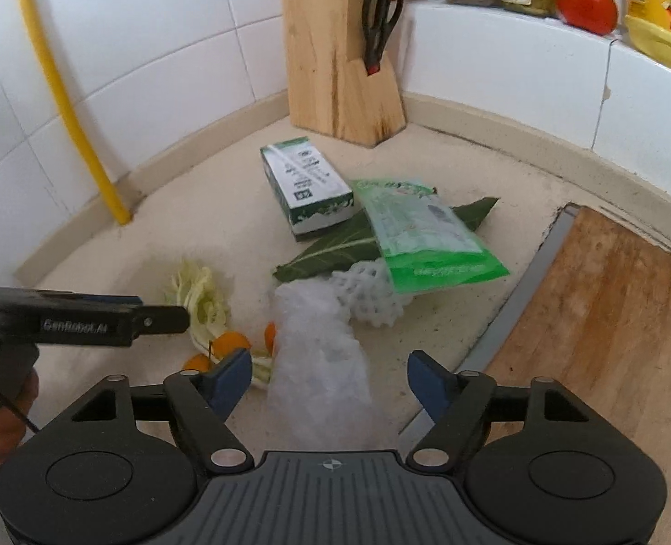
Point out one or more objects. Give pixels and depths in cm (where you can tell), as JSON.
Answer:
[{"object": "green plastic pouch", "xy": [424, 233], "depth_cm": 20.8}, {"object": "wooden knife block", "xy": [337, 68], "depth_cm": 34.0}, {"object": "dark green leaf", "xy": [327, 252], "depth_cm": 24.0}, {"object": "white foam net", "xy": [369, 292]}, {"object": "green-and-white carton", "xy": [307, 187], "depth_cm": 28.4}, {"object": "tomato", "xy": [586, 3]}]

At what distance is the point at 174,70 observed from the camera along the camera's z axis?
368 millimetres

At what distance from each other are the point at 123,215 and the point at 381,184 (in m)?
0.323

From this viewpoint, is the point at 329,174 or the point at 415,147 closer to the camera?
the point at 329,174

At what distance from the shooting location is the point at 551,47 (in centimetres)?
23.8

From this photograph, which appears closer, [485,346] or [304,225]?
[485,346]

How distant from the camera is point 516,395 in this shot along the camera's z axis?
0.081m

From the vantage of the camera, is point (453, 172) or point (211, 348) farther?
point (453, 172)

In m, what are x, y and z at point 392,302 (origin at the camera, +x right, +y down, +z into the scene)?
(0.035, 0.018, 0.208)

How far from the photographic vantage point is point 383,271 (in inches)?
7.68

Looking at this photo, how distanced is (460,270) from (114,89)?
443 mm

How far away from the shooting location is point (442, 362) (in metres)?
0.203

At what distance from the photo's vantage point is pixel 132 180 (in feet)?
1.298

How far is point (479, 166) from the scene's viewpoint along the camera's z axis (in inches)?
13.45

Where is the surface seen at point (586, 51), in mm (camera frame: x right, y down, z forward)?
(242, -214, 211)

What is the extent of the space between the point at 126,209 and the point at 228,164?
0.150 metres

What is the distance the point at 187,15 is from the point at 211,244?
32.6 cm

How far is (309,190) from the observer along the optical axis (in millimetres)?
280
